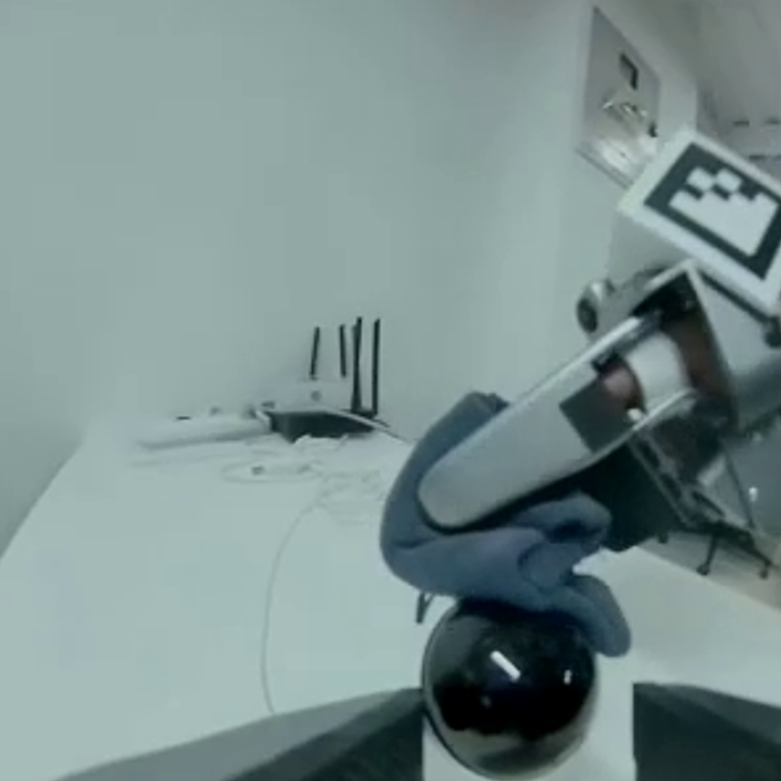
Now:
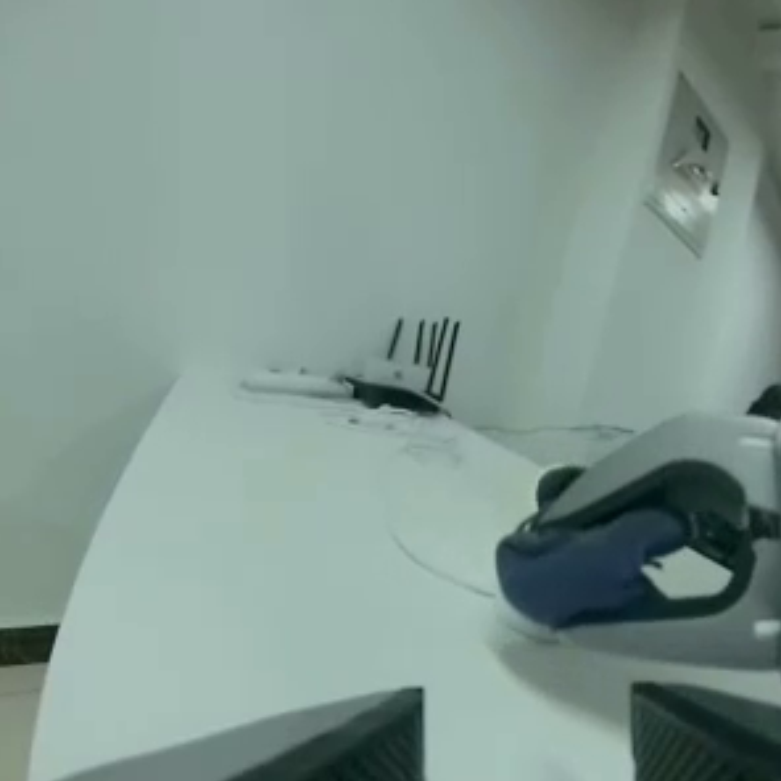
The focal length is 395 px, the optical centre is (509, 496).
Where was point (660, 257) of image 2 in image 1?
[603, 210]
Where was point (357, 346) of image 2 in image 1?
[272, 370]
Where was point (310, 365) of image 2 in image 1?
[222, 402]
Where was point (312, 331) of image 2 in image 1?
[217, 362]
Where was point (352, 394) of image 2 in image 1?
[268, 428]
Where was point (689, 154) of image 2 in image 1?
[619, 93]
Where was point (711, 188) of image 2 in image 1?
[648, 129]
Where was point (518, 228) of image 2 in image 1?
[437, 201]
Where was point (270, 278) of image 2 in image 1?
[156, 312]
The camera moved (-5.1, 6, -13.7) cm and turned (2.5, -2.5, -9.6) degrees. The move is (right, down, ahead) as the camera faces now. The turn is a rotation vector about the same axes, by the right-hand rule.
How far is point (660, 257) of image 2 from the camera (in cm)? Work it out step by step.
Same point in image 1: (603, 210)
Lens distortion: too large to triangulate
Depth by eye ≈ 124.1 cm
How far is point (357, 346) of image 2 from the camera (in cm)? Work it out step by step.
Same point in image 1: (272, 370)
Lens distortion: too large to triangulate
Depth by eye ≈ 99.2 cm
